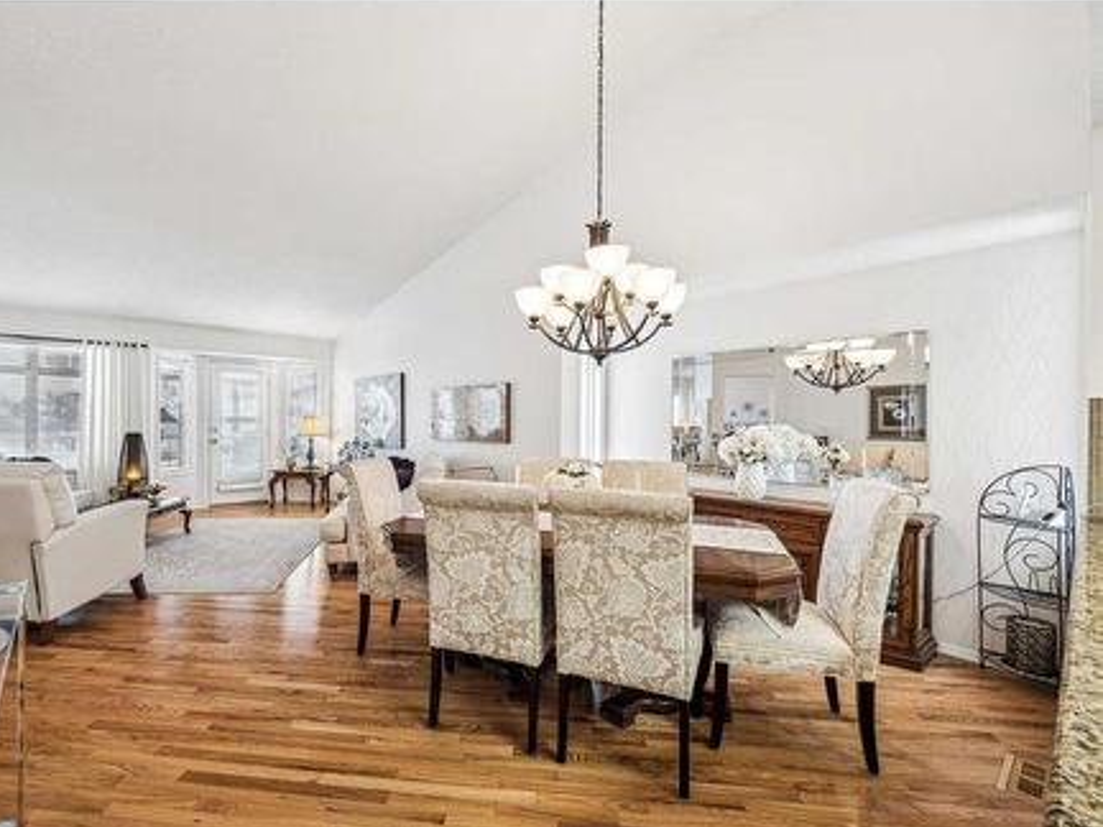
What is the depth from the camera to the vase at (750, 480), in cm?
343.8
